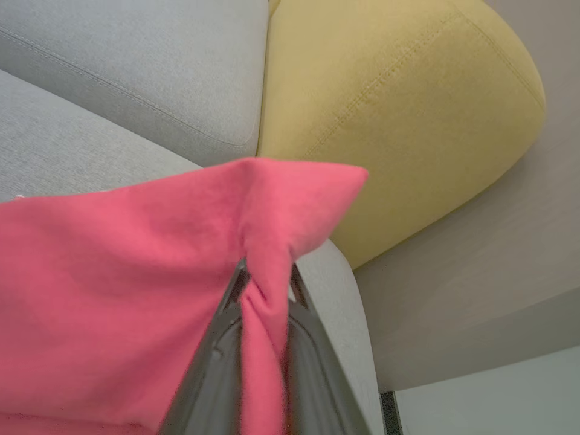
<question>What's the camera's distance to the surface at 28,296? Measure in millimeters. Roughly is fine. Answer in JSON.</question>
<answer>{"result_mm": 118}</answer>
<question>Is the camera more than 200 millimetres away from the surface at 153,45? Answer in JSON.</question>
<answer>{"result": true}</answer>
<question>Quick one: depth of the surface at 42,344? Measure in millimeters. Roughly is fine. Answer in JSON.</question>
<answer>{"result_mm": 113}</answer>
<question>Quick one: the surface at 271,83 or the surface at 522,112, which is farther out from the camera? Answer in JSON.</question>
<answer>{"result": "surface at 271,83"}</answer>
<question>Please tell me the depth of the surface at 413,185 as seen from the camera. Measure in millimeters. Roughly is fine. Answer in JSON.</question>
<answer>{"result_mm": 498}</answer>
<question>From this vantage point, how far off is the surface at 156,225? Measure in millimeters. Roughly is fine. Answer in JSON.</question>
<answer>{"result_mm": 122}</answer>
